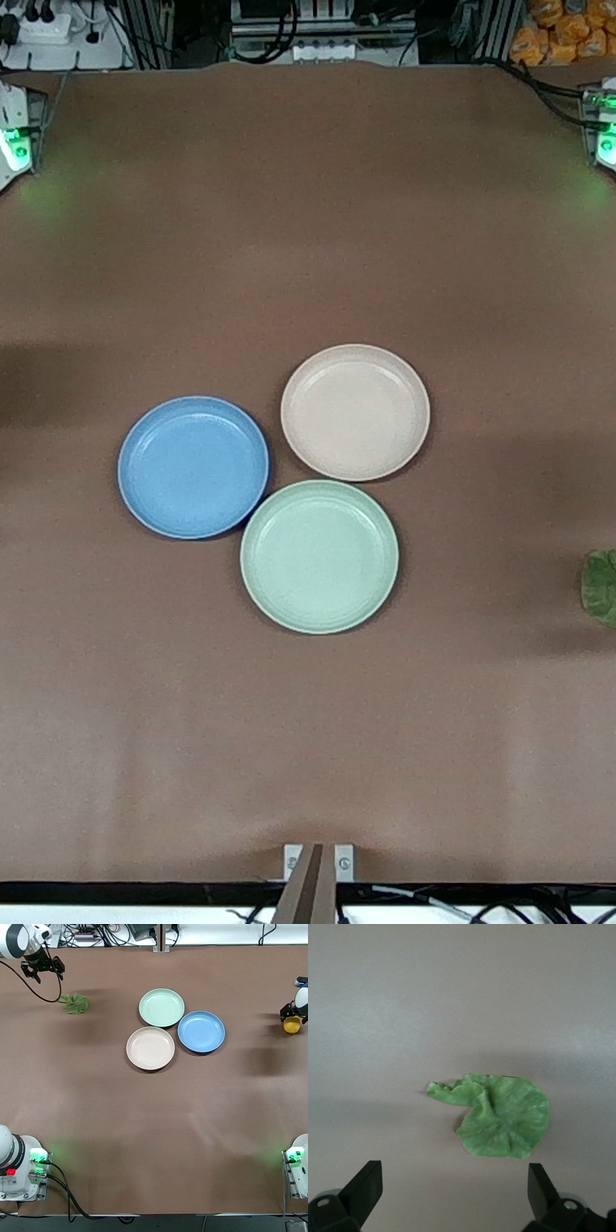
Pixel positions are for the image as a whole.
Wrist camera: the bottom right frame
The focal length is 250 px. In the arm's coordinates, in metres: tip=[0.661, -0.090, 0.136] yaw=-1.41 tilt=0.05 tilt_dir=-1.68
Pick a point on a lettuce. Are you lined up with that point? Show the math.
Lettuce: at (504, 1117)
Spot straight below the gripper: (457, 1120)
Error right in the picture ≈ 0.057 m
Error up in the picture ≈ 0.003 m
Picture right, in the arm's axes = (cos(yaw), sin(yaw)) = (cos(-1.41), sin(-1.41)) = (0.160, -0.987)
Picture up, in the arm's axes = (-sin(yaw), cos(yaw)) = (0.987, 0.160)
Move = error right · picture right + error up · picture up = 0.057 · (0.160, -0.987) + 0.003 · (0.987, 0.160) = (0.012, -0.056) m
New position = tip + move = (0.661, -0.090) + (0.012, -0.056) = (0.673, -0.146) m
Distance to move = √(0.012² + (-0.056)²) = 0.057 m
Lined up (within 0.02 m)? 0.057 ≥ 0.02, so no
